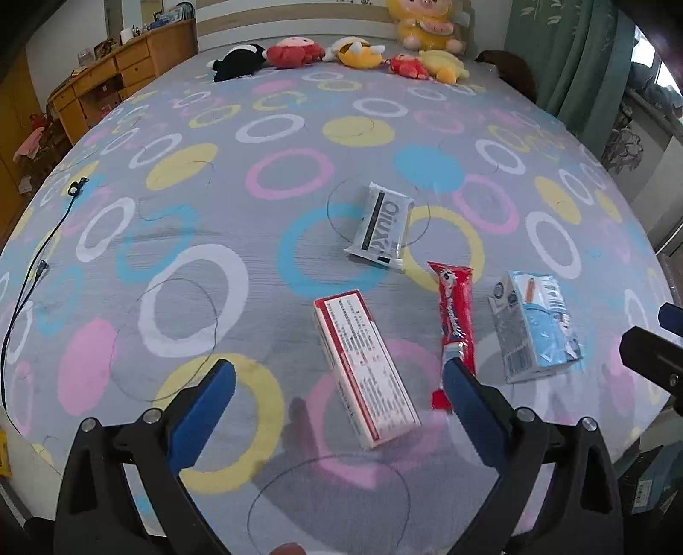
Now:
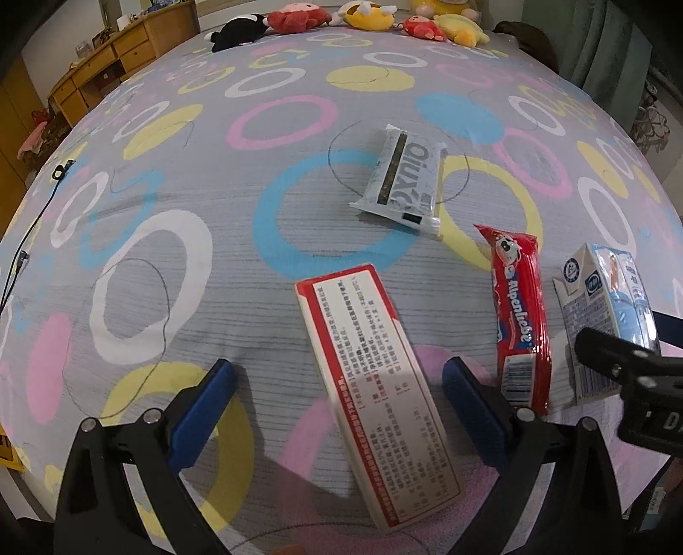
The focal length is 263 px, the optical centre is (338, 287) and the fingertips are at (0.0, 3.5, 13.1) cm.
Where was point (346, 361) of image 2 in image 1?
[345, 343]
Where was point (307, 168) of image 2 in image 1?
[312, 219]
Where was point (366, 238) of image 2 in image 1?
[354, 272]
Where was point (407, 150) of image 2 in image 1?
[383, 208]
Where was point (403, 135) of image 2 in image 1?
[381, 194]
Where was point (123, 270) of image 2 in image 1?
[170, 287]
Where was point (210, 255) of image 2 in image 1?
[247, 280]
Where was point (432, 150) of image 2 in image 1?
[401, 206]
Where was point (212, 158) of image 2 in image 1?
[236, 202]
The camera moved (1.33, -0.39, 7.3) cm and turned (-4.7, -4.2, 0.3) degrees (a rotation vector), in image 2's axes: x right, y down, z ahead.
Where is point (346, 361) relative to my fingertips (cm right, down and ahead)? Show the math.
Match in image 1: (345, 343)
Lens distortion: small
Without the rotation = (345, 343) rotated by (4.7, 4.2, -0.3) degrees = (364, 321)
Disparity in y = 321 - 361 = -40 px
Pixels from centre = 321 - 287 = 34 px
Depth = (focal length * move down - pixels from centre * move ahead) / disparity = (263 * (-0.39) - 34 * 7.3) / (-40) = (-102.57 - 248.2) / (-40) = -350.77 / (-40) = 8.8 cm
Right of the camera = (x - centre x) * depth / focal length = (346 - 338) * 8.8 / 263 = 0.3 cm
Down from the camera = (y - centre y) * depth / focal length = (361 - 287) * 8.8 / 263 = 2.5 cm
Offset = (right, down, depth) - fingertips = (0.3, 2.5, 8.8) - (0.0, 3.5, 13.1) = (0.3, -1.0, -4.3) cm
Would the fingertips close on that exact spot? no
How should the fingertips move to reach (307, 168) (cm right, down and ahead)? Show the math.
Match in image 1: (312, 219)
Lens distortion: too large to triangulate
Depth by eye: about 16.4 cm
Right of the camera: about -2.1 cm
Down from the camera: about -8.0 cm
Offset = (right, down, depth) - fingertips = (-2.1, -8.0, 16.4) - (0.0, 3.5, 13.1) = (-2.1, -11.5, 3.3) cm
Would the fingertips close on that exact spot? no
